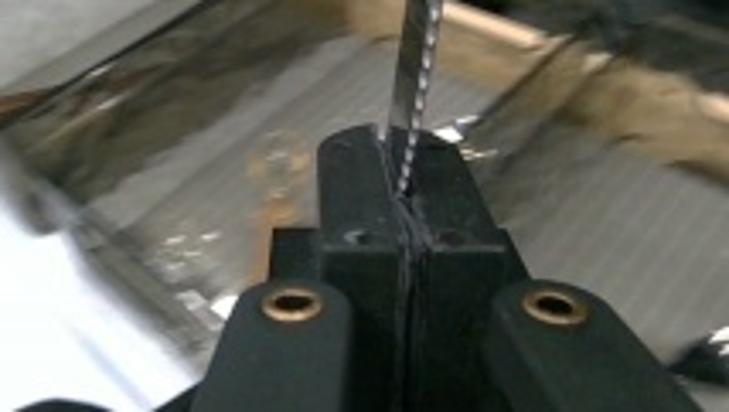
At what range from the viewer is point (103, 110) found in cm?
38.0

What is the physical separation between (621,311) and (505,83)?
16.3 centimetres

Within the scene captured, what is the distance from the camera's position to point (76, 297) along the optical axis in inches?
14.54

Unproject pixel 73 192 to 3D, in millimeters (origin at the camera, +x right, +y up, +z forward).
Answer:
(-158, 7, 392)

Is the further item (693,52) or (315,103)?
(315,103)

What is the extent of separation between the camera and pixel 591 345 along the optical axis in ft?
0.227

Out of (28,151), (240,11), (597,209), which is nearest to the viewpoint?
(28,151)

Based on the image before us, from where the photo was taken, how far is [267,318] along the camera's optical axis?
0.231 feet

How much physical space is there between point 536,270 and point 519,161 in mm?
62

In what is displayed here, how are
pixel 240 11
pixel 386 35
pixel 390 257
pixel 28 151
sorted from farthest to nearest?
pixel 386 35
pixel 240 11
pixel 28 151
pixel 390 257

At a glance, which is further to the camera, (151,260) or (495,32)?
(495,32)

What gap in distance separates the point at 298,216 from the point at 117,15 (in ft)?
0.836

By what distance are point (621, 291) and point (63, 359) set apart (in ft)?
0.856

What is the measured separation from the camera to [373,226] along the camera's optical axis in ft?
0.277

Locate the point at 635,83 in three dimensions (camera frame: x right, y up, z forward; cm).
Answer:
(14.1, 6.5, 39.5)

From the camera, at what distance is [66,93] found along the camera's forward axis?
0.361m

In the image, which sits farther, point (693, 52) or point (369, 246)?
point (693, 52)

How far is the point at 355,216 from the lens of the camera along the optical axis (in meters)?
0.086

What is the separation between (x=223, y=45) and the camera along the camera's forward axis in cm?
41.3

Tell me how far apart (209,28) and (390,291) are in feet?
1.181

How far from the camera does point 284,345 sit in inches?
2.64

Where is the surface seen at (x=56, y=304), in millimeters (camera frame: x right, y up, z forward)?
(-155, -50, 367)

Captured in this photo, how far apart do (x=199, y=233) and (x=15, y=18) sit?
0.730 feet
